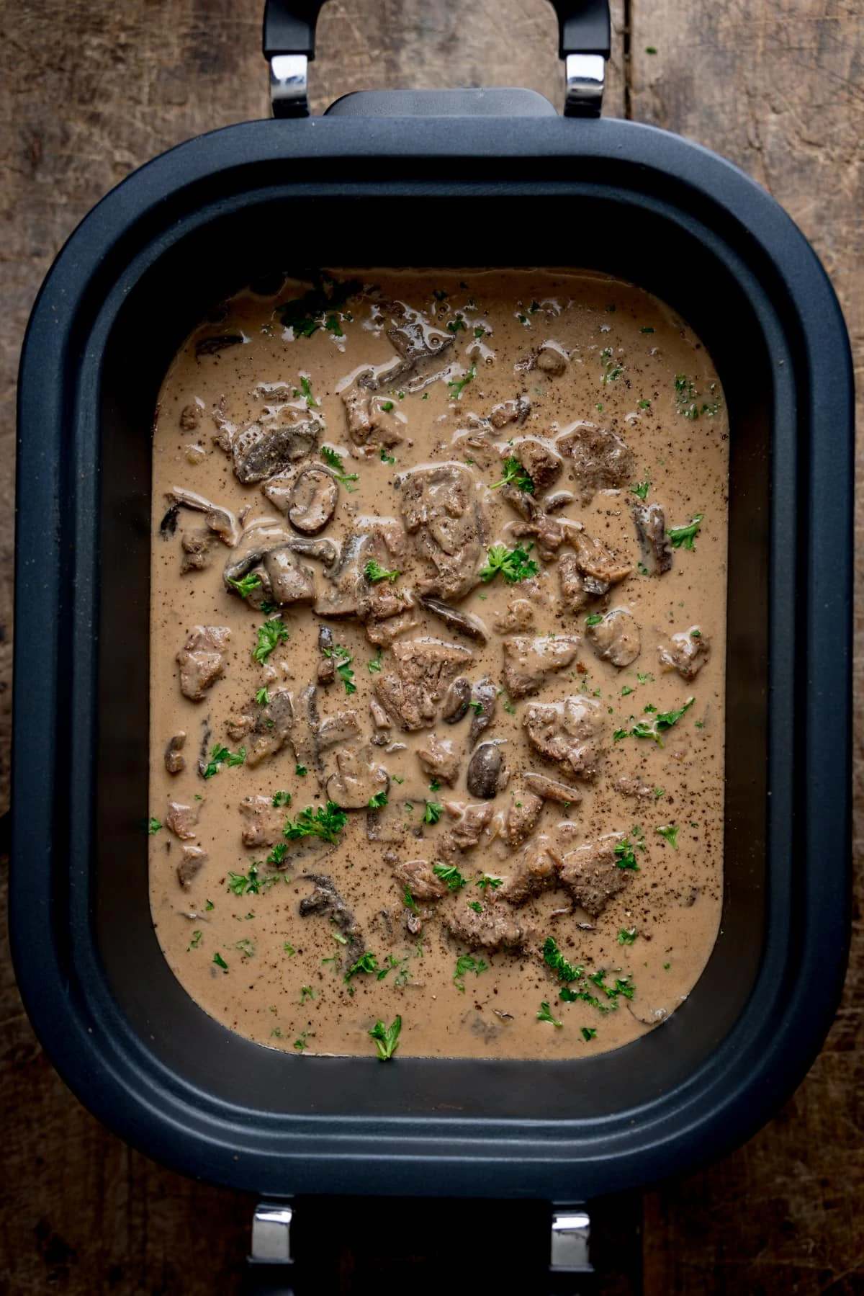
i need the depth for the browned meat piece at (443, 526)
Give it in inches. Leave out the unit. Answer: 20.4
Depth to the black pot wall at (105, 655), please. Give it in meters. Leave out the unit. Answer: 0.496
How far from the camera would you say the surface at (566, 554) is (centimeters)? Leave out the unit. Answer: 52.4
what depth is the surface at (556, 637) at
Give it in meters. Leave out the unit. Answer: 0.523
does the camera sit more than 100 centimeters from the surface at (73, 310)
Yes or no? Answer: no
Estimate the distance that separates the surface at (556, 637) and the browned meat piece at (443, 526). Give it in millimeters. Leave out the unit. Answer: 53
